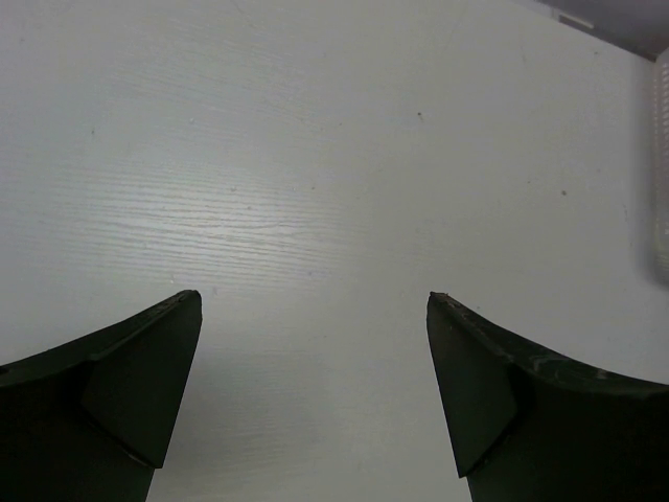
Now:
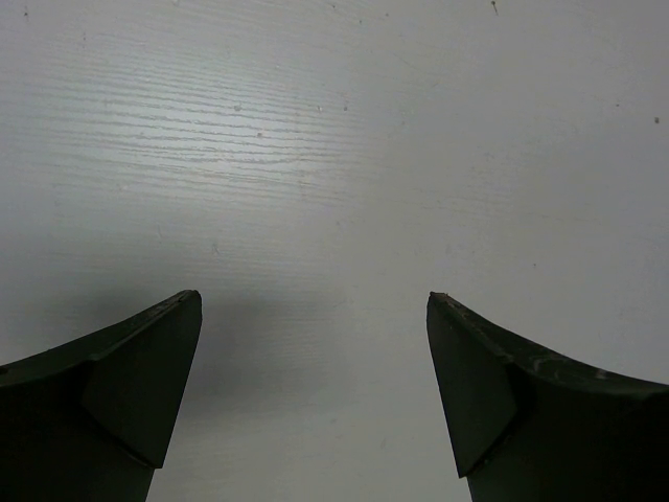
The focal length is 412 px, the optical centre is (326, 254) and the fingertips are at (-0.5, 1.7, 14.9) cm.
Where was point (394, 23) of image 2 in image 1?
[347, 129]
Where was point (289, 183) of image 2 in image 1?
[271, 243]
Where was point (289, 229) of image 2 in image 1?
[272, 278]
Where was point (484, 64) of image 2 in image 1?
[419, 154]
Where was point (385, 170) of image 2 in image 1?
[346, 233]
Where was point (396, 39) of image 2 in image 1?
[349, 140]
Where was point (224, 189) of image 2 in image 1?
[222, 247]
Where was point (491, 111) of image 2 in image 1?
[428, 187]
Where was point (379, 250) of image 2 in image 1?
[346, 295]
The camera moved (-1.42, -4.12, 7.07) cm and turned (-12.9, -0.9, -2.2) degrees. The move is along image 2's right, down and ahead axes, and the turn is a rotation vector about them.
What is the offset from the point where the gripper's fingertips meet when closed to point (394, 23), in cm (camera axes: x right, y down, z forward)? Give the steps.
Same point in image 1: (347, 129)
Lens distortion: small
Corrected for the turn = (347, 129) rotated by (12.9, 0.9, 2.2) degrees = (363, 19)
Shift in x = 363 - 394 = -31 px
Pixels from centre = 363 - 326 = 37 px
Depth = (focal length * move right - pixels from centre * move ahead) / shift = (412 * (-1.42) - 37 * 7.07) / (-31) = (-585.04 - 261.59) / (-31) = -846.63 / (-31) = 27.3 cm
Right of the camera ≈ 4.6 cm
Down from the camera ≈ -15.5 cm
From the fingertips = (right, down, depth) - fingertips = (4.6, -15.5, 27.3) - (-0.5, 1.7, 14.9) = (5.1, -17.2, 12.4) cm
Is that point where the fingertips would close? no
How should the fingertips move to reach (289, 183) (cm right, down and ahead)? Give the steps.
Same point in image 1: (271, 243)
Lens distortion: small
Corrected for the turn = (271, 243) rotated by (12.9, 0.9, 2.2) degrees = (278, 146)
Shift in y = 146 - 183 = -37 px
Pixels from centre = 146 - 254 = -108 px
Depth = (focal length * move down - pixels from centre * move ahead) / shift = (412 * (-4.12) - (-108) * 7.07) / (-37) = (-1697.44 - (-763.56)) / (-37) = -933.88 / (-37) = 25.2 cm
Right of the camera = (x - centre x) * depth / focal length = (289 - 326) * 25.2 / 412 = -2.3 cm
Down from the camera = (y - centre y) * depth / focal length = (183 - 254) * 25.2 / 412 = -4.3 cm
From the fingertips = (right, down, depth) - fingertips = (-2.3, -4.3, 25.2) - (-0.5, 1.7, 14.9) = (-1.8, -6.0, 10.3) cm
Is that point where the fingertips would close? no
